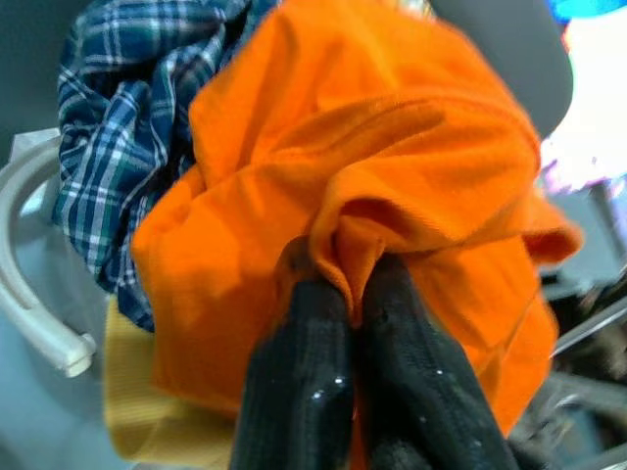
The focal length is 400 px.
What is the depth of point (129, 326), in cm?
15.8
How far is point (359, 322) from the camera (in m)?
0.070
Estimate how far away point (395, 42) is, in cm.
13.0
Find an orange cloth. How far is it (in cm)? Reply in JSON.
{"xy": [360, 129], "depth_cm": 10.2}
